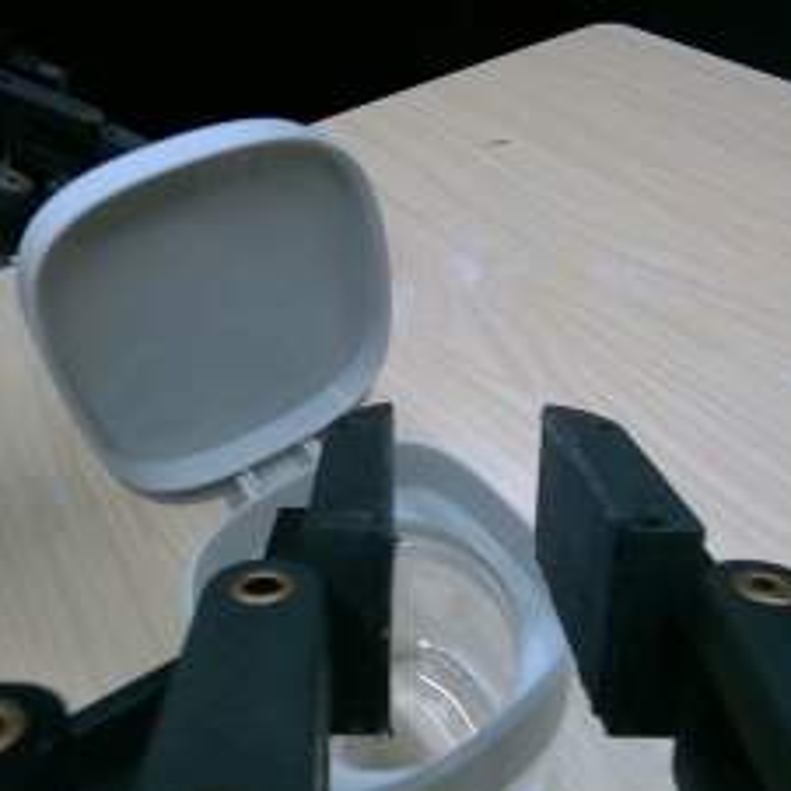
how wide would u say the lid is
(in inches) 3.0
